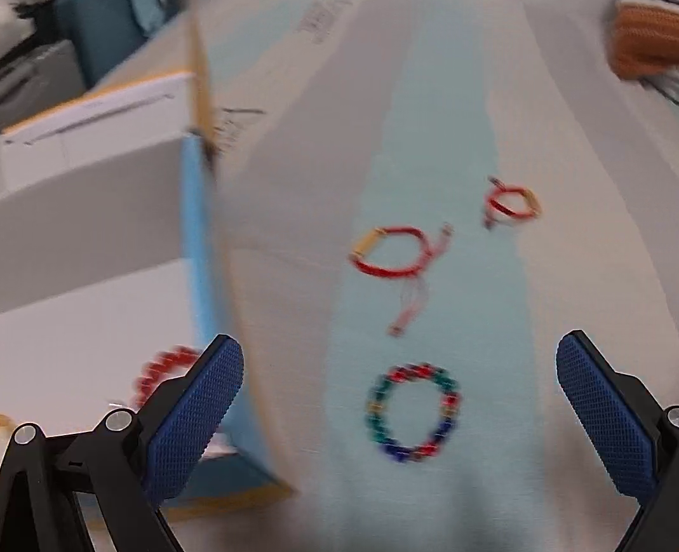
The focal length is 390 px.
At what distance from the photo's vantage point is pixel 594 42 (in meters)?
0.698

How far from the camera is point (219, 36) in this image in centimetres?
77.5

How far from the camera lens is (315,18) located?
0.803 meters

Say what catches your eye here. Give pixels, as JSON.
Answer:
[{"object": "white box", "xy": [52, 222]}, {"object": "multicoloured bead bracelet", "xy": [413, 411]}, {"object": "red bead bracelet", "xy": [164, 365]}, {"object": "red cord bracelet", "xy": [394, 253]}]

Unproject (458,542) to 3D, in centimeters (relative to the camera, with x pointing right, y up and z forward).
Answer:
(6.2, -16.2, 18.5)

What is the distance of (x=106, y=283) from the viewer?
0.326 metres

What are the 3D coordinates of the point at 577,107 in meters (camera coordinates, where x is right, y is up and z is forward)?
(0.390, 0.277, 0.518)

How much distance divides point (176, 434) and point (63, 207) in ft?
0.925

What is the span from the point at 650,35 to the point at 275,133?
2.532ft

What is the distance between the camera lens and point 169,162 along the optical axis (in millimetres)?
271

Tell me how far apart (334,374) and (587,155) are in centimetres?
42.8

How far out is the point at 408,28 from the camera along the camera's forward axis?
2.450 feet

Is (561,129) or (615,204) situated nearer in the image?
(615,204)

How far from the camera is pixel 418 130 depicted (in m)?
0.469

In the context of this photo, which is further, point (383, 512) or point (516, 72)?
point (516, 72)

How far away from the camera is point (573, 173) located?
1.298 feet

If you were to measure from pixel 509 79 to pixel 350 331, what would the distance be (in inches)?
22.20

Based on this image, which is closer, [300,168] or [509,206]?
[509,206]
